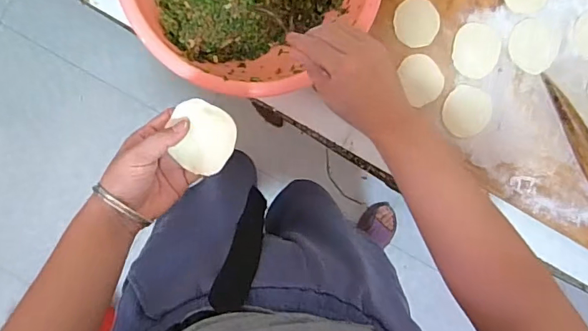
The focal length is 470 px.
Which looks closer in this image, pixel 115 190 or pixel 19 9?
pixel 115 190

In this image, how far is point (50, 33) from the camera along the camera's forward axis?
1284 millimetres

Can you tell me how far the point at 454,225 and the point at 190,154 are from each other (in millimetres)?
248

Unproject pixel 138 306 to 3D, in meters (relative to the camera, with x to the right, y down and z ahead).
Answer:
(-0.157, 0.142, 0.469)

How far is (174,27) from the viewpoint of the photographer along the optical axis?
546 millimetres

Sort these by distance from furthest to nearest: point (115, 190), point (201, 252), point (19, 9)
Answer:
1. point (19, 9)
2. point (201, 252)
3. point (115, 190)

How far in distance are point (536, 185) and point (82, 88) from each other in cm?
116.4

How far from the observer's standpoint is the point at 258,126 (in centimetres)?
142.5

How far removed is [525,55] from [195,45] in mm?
430

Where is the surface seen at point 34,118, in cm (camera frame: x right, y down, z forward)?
(-75.1, -13.5, 135.0)

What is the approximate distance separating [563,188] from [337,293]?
0.390 meters

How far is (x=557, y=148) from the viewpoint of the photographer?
63.5 cm

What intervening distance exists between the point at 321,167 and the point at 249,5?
91.1cm

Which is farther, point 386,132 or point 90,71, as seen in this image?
point 90,71

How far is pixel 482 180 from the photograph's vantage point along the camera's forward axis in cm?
63.3

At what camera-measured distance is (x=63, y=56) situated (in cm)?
129.3

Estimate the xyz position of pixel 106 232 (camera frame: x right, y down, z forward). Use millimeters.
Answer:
(-169, 60, 419)

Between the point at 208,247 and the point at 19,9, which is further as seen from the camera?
the point at 19,9

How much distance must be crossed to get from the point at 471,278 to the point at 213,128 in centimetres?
26.0

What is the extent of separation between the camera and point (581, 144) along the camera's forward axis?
0.619 m

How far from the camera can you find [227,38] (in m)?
0.567

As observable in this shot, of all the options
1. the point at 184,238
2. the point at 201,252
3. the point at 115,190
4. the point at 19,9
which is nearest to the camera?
the point at 115,190

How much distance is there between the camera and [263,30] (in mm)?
592
